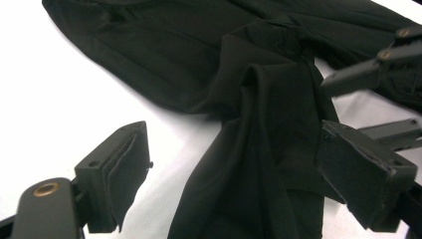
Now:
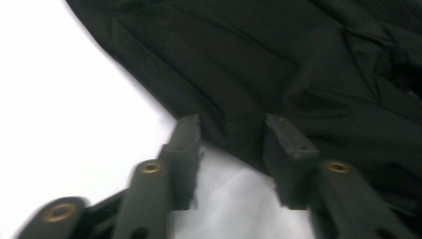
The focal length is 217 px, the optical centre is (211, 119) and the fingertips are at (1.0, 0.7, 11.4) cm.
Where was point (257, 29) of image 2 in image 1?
[198, 31]
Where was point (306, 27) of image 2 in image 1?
[236, 25]
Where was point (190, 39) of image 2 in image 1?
[150, 44]
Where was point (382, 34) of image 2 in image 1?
[289, 21]
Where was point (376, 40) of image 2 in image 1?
[285, 25]
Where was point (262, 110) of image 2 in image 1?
[203, 82]
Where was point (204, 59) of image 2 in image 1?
[160, 55]
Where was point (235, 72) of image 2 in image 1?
[183, 61]
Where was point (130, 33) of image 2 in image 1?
[107, 45]
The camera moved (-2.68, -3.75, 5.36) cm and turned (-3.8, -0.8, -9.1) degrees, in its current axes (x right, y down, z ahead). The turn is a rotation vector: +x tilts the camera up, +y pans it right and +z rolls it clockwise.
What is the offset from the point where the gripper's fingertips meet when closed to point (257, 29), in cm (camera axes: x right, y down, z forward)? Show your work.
In image 1: (198, 31)
Lens distortion: small
With the camera's turn undone = (198, 31) rotated by (3.8, 0.8, 9.1) degrees = (216, 13)
Shift in x = 216 - 257 = -41 px
Pixels from centre = 216 - 211 = 5 px
Depth = (focal length * move right - pixels from centre * move ahead) / shift = (217 * (-2.68) - 5 * 5.36) / (-41) = (-581.56 - 26.8) / (-41) = -608.36 / (-41) = 14.8 cm
Right of the camera = (x - centre x) * depth / focal length = (257 - 211) * 14.8 / 217 = 3.1 cm
Down from the camera = (y - centre y) * depth / focal length = (29 - 119) * 14.8 / 217 = -6.1 cm
Offset = (right, down, depth) - fingertips = (3.1, -6.1, 14.8) - (1.0, 0.7, 11.4) = (2.1, -6.8, 3.4) cm
If I closed now, would that point be between the fingertips? no
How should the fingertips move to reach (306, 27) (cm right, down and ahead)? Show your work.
In image 1: (236, 25)
Lens distortion: small
With the camera's turn undone = (236, 25) rotated by (3.8, 0.8, 9.1) degrees = (256, 13)
Shift in x = 256 - 306 = -50 px
Pixels from centre = 256 - 211 = 45 px
Depth = (focal length * move right - pixels from centre * move ahead) / shift = (217 * (-2.68) - 45 * 5.36) / (-50) = (-581.56 - 241.2) / (-50) = -822.76 / (-50) = 16.5 cm
Right of the camera = (x - centre x) * depth / focal length = (306 - 211) * 16.5 / 217 = 7.2 cm
Down from the camera = (y - centre y) * depth / focal length = (27 - 119) * 16.5 / 217 = -7.0 cm
Offset = (right, down, depth) - fingertips = (7.2, -7.0, 16.5) - (1.0, 0.7, 11.4) = (6.2, -7.7, 5.1) cm
If I closed now, would that point be between the fingertips? no
